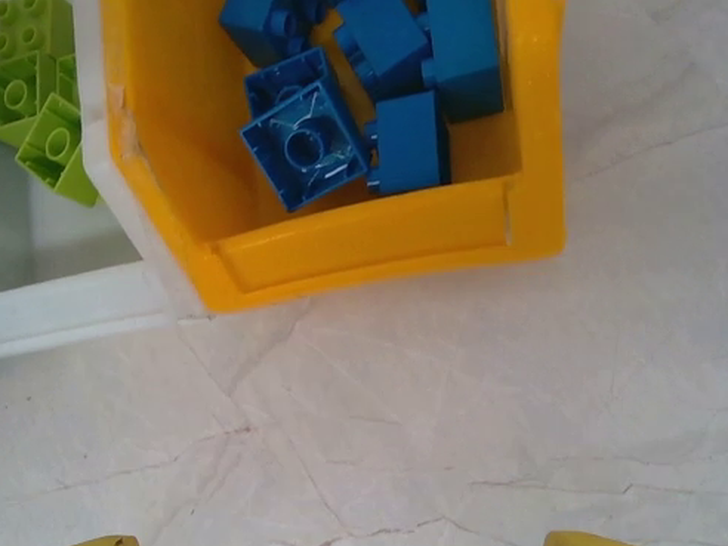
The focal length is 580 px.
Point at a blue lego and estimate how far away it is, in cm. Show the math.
Pixel: (309, 147)
Endpoints: (284, 100), (330, 192)
Apparent span = sqrt((330 - 284)^2 + (192 - 100)^2) = 103 px
Physical span: about 3.2 cm
Depth = focal length * physical span / apparent span = 580 * 3.2 / 103 = 18.0 cm
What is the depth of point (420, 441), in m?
0.209
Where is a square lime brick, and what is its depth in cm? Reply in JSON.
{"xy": [36, 21], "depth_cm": 26.1}
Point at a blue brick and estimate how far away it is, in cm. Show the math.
Pixel: (382, 39)
Endpoints: (350, 63), (416, 23)
Apparent span = sqrt((416 - 350)^2 + (63 - 23)^2) = 77 px
Physical span: about 2.5 cm
Depth = focal length * physical span / apparent span = 580 * 2.5 / 77 = 18.8 cm
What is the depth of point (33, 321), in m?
0.224
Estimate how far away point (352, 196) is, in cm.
21.5
